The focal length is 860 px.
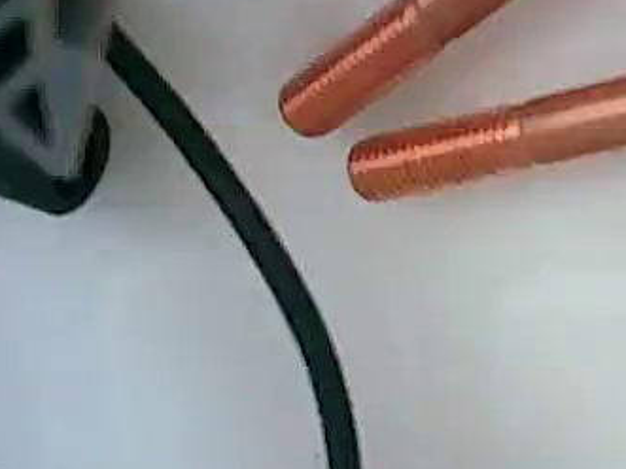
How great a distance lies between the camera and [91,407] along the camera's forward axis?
225 millimetres

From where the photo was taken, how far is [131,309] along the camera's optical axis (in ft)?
0.762

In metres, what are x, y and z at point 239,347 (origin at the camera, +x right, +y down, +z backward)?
(-0.020, 0.030, -0.233)

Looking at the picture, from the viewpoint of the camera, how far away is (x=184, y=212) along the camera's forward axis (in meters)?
0.238

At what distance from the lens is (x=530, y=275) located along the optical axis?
0.830ft

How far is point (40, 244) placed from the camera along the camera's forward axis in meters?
0.231

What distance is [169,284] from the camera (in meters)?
0.235

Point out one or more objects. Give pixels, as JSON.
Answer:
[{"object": "black cable", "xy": [314, 341]}]

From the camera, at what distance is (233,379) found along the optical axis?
0.762 feet

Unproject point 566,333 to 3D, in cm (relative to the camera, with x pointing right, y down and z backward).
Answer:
(7.6, 3.0, -25.2)

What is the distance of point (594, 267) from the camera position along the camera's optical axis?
25.3 cm
